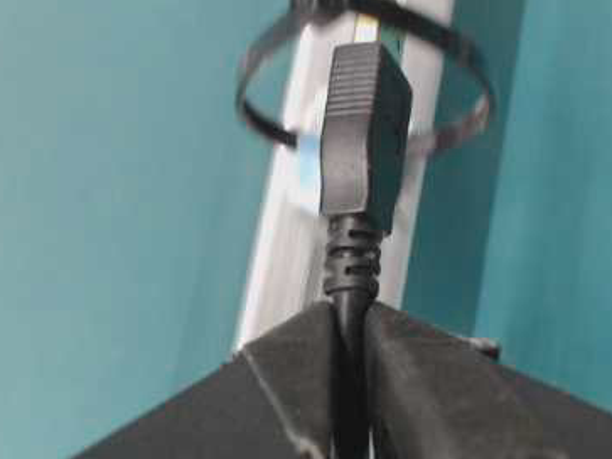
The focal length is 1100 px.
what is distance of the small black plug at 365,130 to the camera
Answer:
0.144 m
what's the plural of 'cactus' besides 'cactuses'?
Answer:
cacti
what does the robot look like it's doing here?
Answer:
plugging in or unplugging a cable
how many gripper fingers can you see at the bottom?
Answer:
two
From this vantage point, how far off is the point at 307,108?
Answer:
0.209 m
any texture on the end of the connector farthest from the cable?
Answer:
It has a row of fine parallel ridges across it.
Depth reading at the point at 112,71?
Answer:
0.240 m
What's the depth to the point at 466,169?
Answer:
0.242 m
